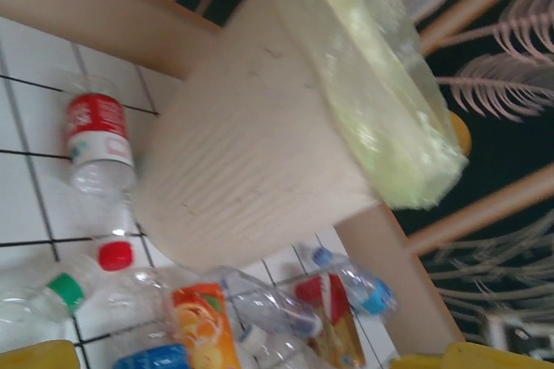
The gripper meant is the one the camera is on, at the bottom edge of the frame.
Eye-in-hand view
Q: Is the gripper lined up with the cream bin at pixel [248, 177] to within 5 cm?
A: yes
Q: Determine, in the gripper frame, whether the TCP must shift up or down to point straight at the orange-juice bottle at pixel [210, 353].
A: down
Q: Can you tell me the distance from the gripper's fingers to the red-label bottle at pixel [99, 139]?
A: 33.7 cm
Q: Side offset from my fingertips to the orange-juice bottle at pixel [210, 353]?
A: left 4.3 cm
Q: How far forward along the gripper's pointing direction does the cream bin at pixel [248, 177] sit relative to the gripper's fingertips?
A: 25.0 cm
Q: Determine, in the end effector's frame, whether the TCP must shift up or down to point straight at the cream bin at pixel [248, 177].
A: down
